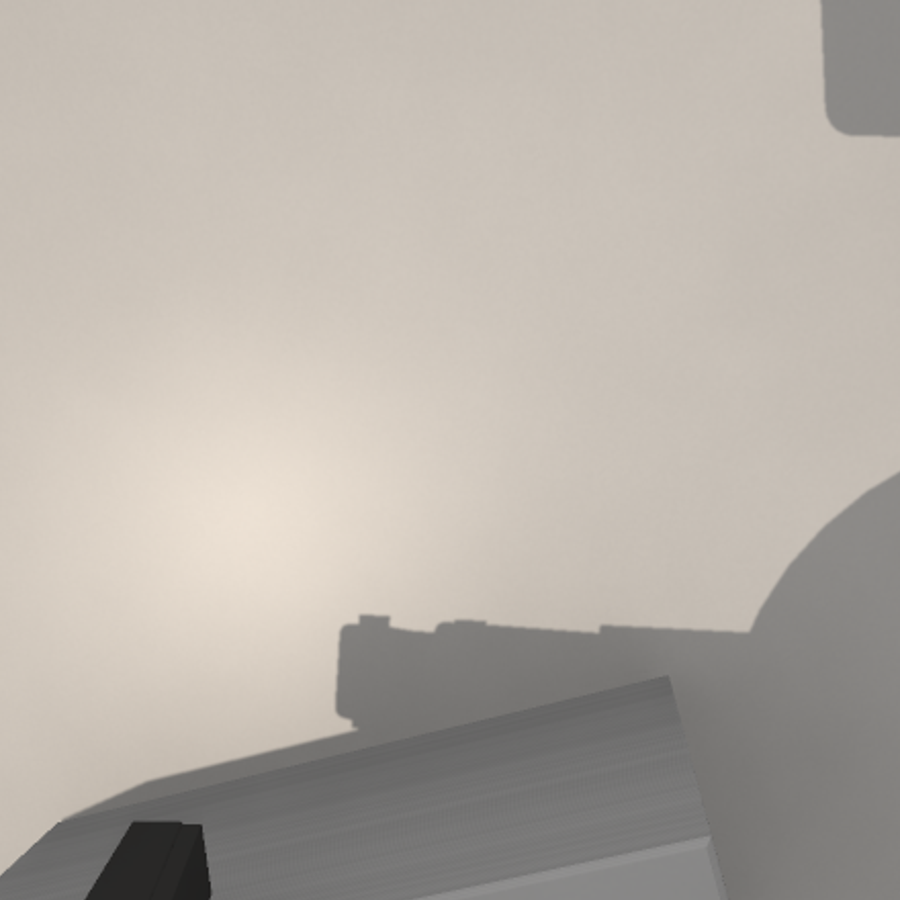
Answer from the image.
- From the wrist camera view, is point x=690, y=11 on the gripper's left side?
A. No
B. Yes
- A. No
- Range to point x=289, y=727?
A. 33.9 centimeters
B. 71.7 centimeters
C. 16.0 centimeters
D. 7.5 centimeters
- C. 16.0 centimeters
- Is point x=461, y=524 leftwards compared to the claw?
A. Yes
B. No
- A. Yes
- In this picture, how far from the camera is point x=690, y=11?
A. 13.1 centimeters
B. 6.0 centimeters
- A. 13.1 centimeters
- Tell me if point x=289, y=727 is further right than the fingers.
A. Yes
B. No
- B. No
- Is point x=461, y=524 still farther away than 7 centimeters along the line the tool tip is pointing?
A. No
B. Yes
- A. No
